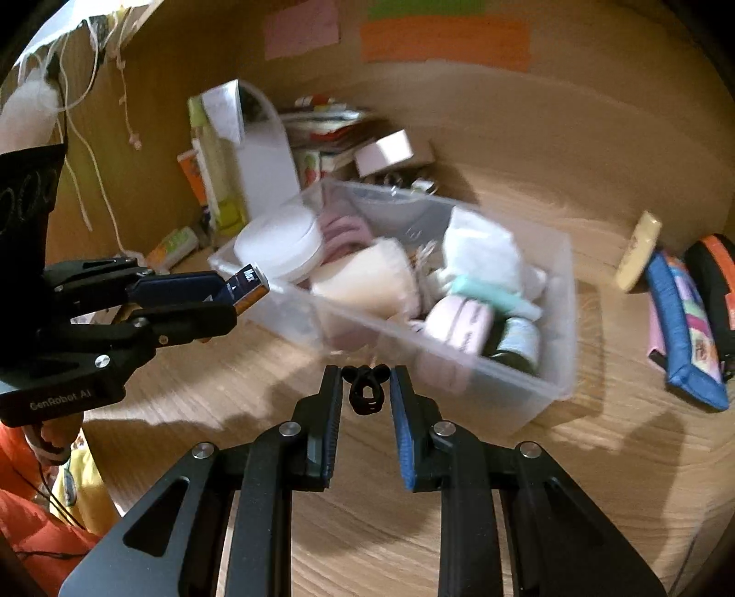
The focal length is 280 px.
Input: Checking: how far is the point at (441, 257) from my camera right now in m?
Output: The range from the camera to the point at (441, 257) is 0.224 metres.
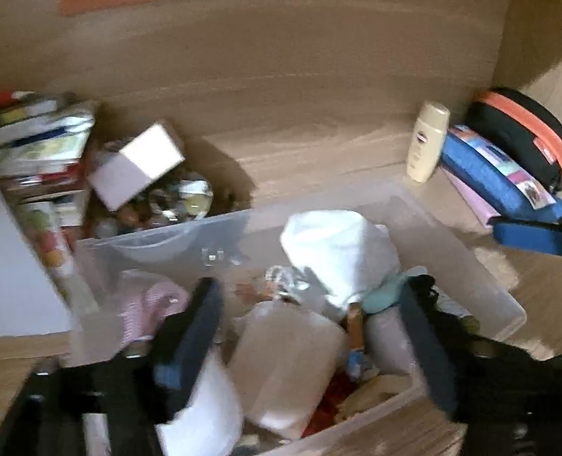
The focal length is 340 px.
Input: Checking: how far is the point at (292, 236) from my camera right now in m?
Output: The range from the camera to the point at (292, 236) is 0.237 metres.
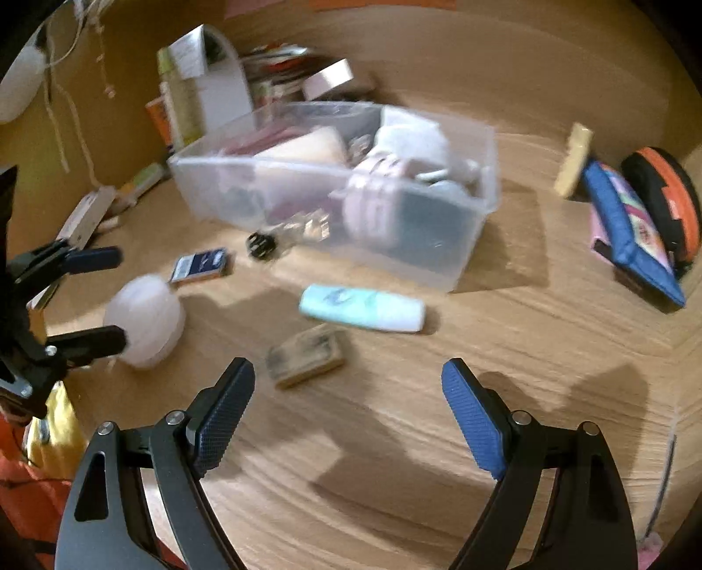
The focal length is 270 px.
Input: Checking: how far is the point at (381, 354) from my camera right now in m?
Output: The range from the camera to the point at (381, 354) is 0.148 metres.
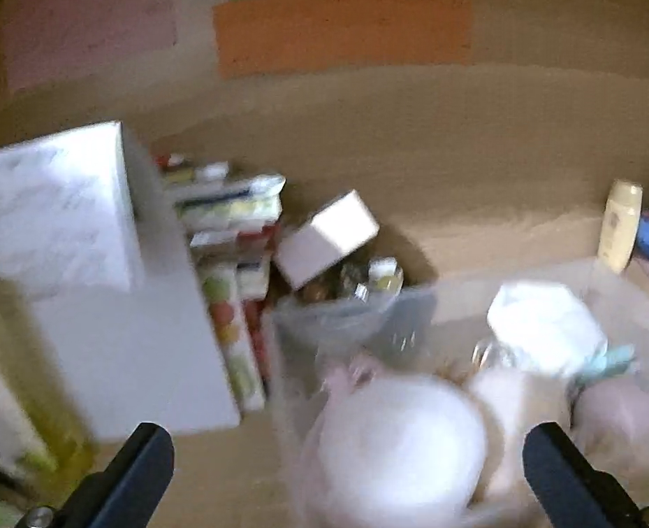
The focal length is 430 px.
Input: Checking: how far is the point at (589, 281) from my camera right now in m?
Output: The range from the camera to the point at (589, 281) is 0.290 metres.
